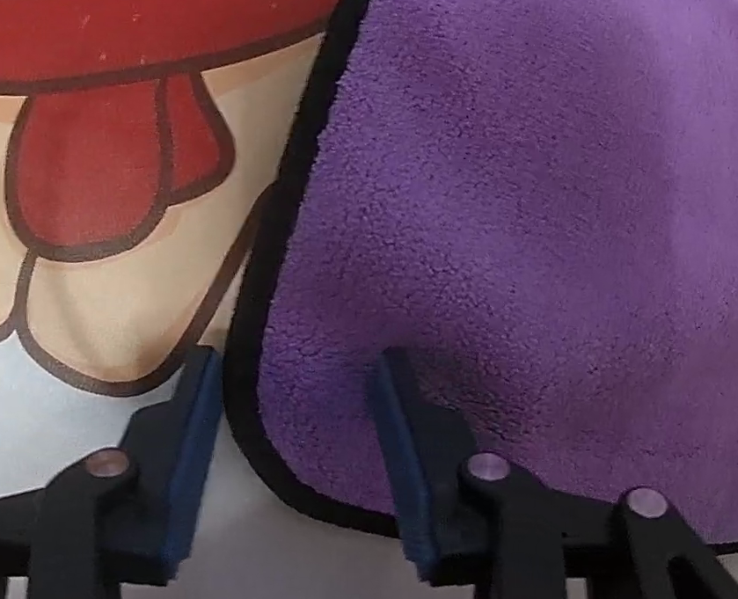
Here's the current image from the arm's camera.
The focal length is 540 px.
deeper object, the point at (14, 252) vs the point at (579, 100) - The point at (579, 100)
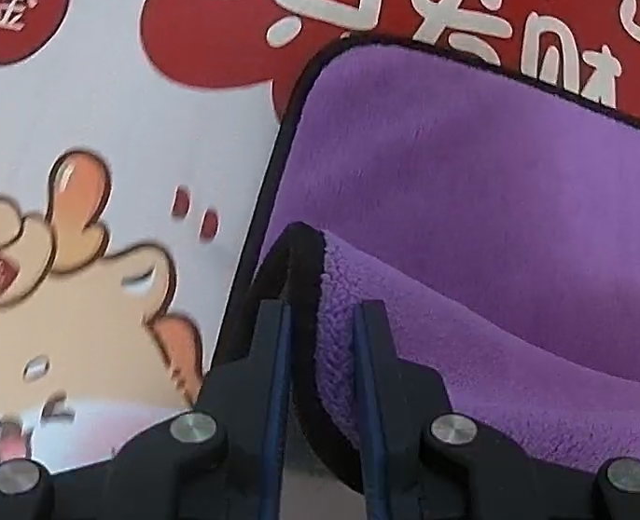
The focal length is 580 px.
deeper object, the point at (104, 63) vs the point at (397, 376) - The point at (104, 63)
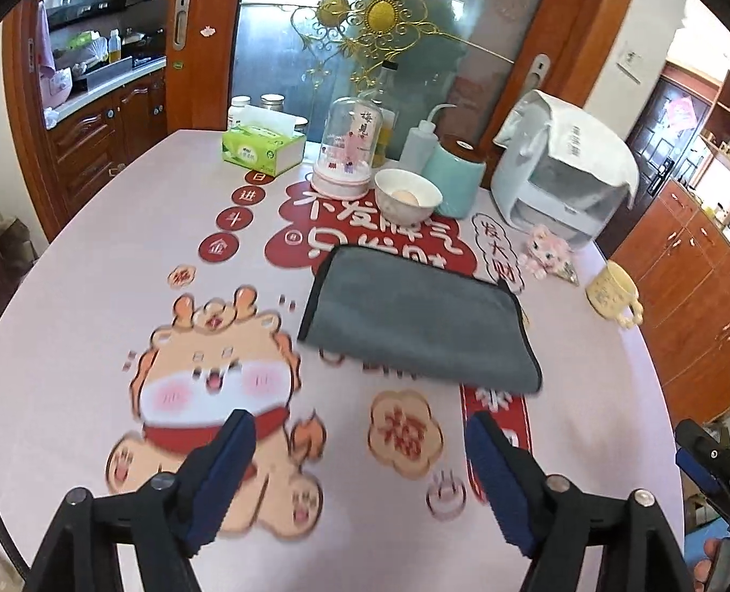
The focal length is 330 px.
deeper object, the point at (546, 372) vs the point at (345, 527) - The point at (546, 372)
